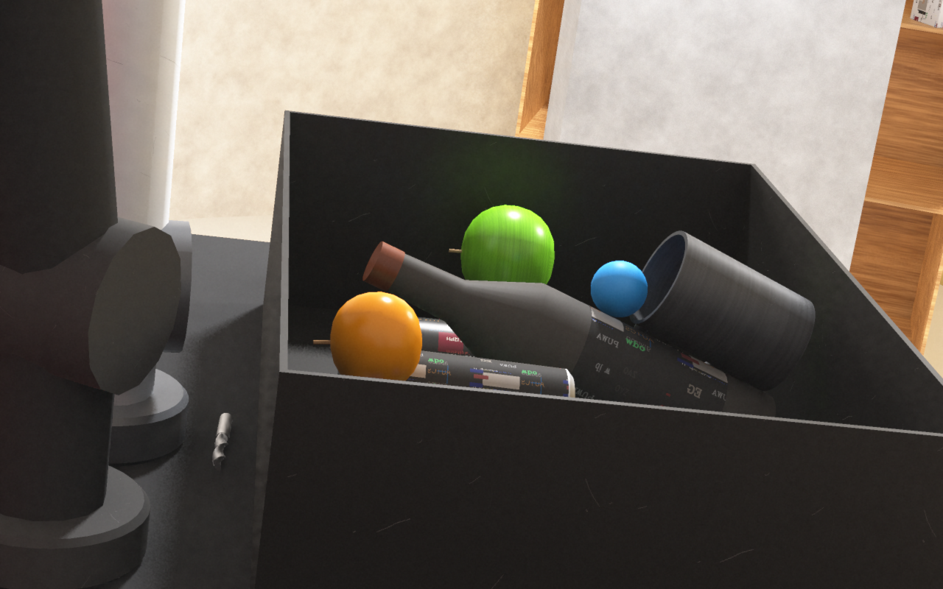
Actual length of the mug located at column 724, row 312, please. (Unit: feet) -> 0.4 ft
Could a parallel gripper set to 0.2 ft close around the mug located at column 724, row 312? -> no
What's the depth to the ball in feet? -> 4.4 ft
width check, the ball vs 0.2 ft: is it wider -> no
